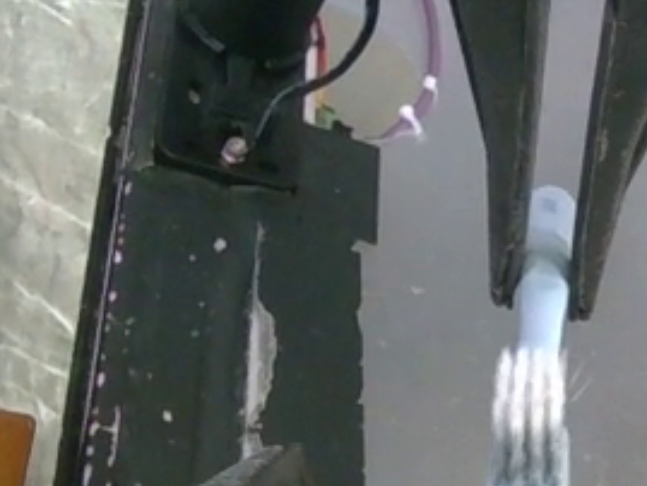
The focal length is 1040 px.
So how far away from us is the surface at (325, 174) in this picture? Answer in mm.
556 millimetres.
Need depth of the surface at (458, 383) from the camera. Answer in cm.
51.0 centimetres.
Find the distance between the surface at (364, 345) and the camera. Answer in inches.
19.9 inches.
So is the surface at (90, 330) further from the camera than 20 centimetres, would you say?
Yes.
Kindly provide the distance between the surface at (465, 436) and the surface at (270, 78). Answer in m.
0.211 metres.
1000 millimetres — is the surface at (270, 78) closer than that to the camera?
Yes.
